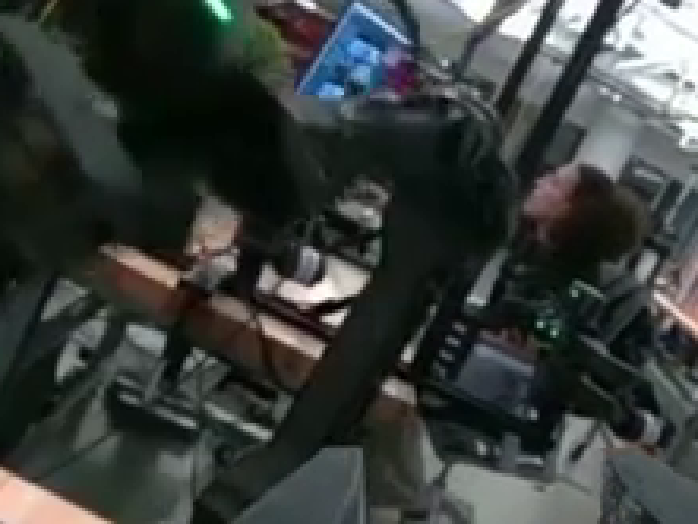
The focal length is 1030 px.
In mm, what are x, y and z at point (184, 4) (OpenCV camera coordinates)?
(-61, -96, 392)

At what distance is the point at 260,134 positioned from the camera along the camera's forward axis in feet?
1.464

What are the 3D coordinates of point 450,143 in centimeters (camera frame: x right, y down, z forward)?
(6.1, -7.0, 61.0)

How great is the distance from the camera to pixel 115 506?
2.518m

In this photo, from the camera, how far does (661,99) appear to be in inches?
215.92

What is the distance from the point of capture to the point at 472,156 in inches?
24.74

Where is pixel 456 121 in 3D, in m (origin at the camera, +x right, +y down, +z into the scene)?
(0.064, -0.082, 0.604)

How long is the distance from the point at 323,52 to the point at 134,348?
1041 millimetres

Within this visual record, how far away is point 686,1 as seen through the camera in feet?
17.550

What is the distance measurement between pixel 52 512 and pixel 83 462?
1.880 meters

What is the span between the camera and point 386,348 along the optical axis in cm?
68.4

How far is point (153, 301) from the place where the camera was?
1.780m

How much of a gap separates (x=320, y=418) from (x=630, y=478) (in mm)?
597

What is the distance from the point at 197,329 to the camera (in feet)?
5.863

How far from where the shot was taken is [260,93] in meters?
0.438
